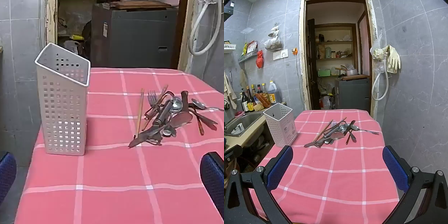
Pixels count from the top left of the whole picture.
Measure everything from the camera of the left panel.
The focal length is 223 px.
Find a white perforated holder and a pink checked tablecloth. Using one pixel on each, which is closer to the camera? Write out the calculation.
White perforated holder: at (63, 104), depth ~ 32.7 cm
Pink checked tablecloth: at (130, 199), depth ~ 28.4 cm
Compare the depths: 28.4 < 32.7
Closer to the camera: pink checked tablecloth
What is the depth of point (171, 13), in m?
1.43
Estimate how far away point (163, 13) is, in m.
1.42
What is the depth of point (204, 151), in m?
0.39
